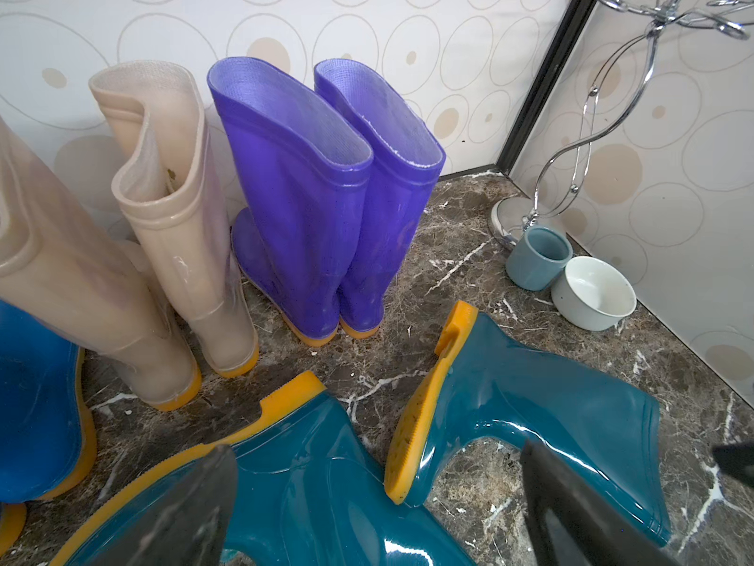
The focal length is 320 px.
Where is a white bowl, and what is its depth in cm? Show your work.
Position in the image: (608, 293)
Edge pixels: (560, 273), (624, 316)
Span in pixels = √((624 - 560)² + (316 - 273)²) = 77 px
Physical span ≈ 11.6 cm
Distance = focal length · physical span / span in pixels = 320 · 11.6 / 77 = 48.2 cm
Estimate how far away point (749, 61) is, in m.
0.42
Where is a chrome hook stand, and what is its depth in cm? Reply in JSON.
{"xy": [514, 213], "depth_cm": 61.5}
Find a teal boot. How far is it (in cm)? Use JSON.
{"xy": [501, 390], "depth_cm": 36.2}
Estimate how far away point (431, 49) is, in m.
0.51
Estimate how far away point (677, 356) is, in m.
0.49
